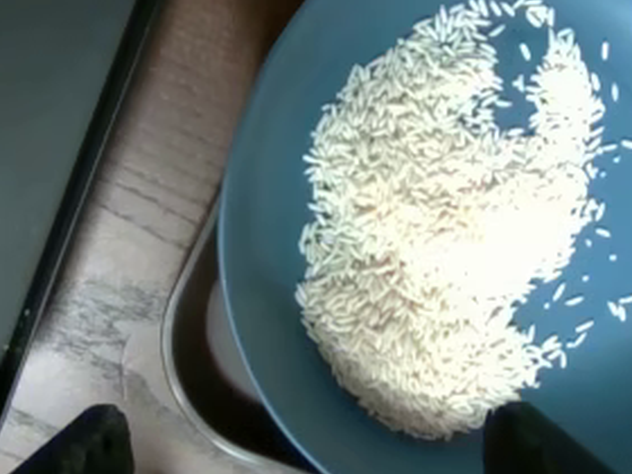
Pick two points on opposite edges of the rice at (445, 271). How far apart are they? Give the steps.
Real size ≈ 15.1 cm
Endpoints: (434, 437), (463, 3)
Size in the image = sqrt((463 - 434)^2 + (437 - 3)^2) = 435 px
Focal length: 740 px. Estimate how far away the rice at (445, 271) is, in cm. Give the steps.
Distance = focal length * real size / size in the image = 740 * 15.1 / 435 = 25.7 cm
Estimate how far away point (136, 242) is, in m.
0.247
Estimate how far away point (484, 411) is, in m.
0.264
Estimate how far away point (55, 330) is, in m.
0.248
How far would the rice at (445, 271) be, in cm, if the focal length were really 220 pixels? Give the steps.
Distance = focal length * real size / size in the image = 220 * 15.1 / 435 = 7.6 cm
